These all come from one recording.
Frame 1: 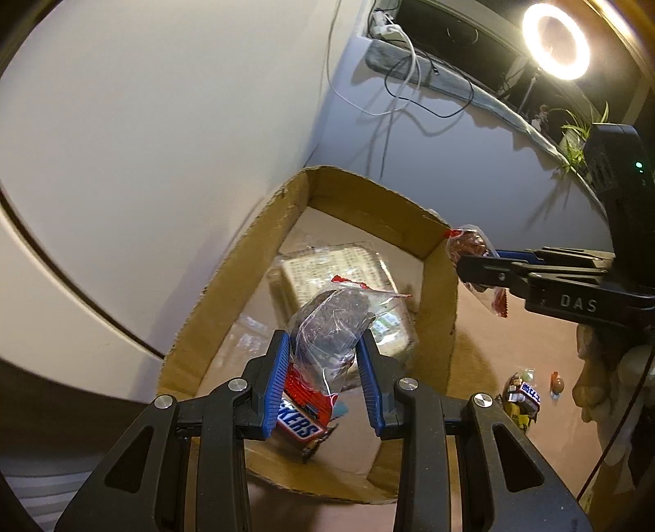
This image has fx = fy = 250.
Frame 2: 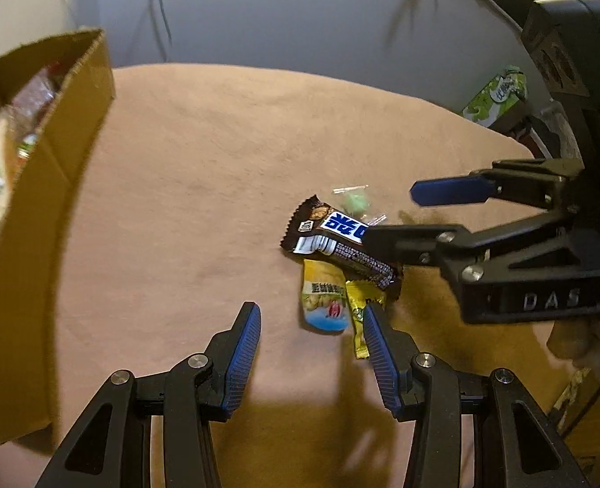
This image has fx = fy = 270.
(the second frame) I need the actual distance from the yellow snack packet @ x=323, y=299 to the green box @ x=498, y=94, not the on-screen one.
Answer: 89.8 cm.
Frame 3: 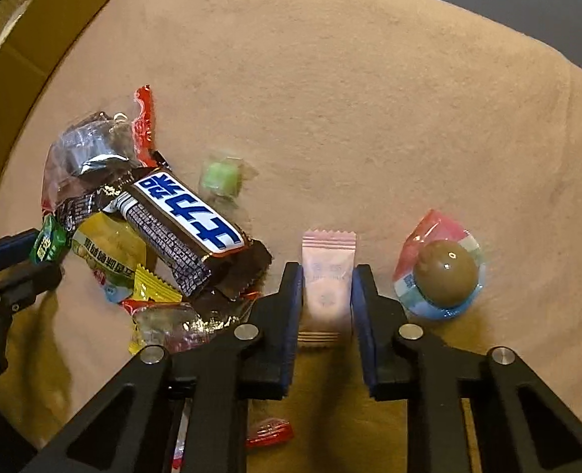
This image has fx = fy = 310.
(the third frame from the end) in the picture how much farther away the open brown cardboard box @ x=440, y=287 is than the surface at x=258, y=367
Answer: 13.2 cm.
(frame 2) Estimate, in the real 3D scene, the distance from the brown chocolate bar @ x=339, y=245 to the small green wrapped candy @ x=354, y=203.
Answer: 4.7 cm.
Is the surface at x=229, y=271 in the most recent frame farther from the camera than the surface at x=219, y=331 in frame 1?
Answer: No.
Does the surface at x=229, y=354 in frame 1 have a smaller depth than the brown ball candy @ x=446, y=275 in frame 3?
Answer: No.
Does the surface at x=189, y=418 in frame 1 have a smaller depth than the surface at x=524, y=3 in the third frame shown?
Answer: Yes.
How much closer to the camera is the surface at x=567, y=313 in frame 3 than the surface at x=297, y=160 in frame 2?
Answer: 8.7 cm.
